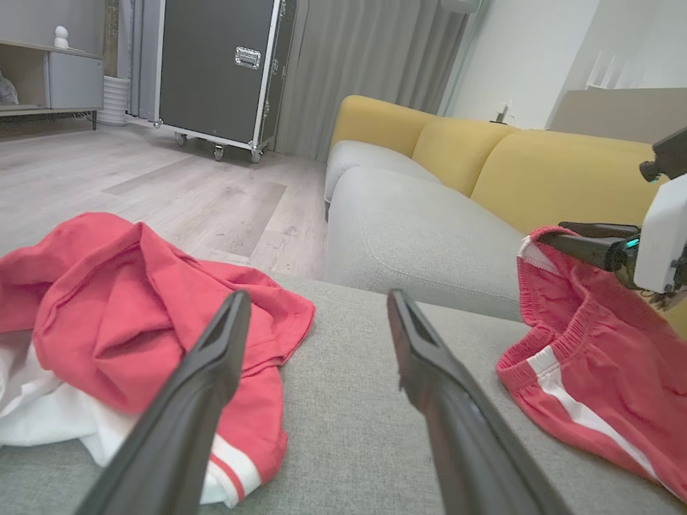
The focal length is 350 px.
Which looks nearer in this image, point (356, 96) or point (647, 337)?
point (647, 337)

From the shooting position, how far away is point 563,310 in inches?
12.86

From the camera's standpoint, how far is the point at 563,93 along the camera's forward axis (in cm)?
168.7

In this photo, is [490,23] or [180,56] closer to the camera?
[180,56]

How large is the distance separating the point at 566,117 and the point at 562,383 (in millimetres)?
1739

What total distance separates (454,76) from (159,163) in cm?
258.1

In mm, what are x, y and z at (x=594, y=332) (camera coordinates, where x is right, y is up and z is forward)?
(198, -60, 284)

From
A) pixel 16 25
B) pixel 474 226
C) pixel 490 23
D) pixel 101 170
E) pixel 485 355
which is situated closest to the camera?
pixel 485 355

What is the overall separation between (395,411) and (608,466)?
0.16 meters

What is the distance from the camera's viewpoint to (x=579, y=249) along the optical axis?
0.30 m

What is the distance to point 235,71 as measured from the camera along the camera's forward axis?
7.281ft

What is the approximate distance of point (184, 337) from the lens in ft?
0.60

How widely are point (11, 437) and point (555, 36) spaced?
2383mm

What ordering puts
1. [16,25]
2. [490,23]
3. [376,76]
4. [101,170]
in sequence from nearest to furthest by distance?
[101,170]
[16,25]
[490,23]
[376,76]

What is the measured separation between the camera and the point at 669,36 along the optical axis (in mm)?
1489

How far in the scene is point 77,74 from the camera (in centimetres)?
202.5

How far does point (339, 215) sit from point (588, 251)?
0.82 m

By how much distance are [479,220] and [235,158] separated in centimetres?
211.0

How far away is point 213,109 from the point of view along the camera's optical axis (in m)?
2.29

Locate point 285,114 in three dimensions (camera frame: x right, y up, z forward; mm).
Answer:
(-556, 1364, 3347)

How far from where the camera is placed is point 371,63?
10.621ft

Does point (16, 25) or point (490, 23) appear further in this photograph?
point (490, 23)

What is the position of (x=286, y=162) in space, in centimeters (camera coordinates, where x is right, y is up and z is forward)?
(-48.2, 80.1, 297.0)
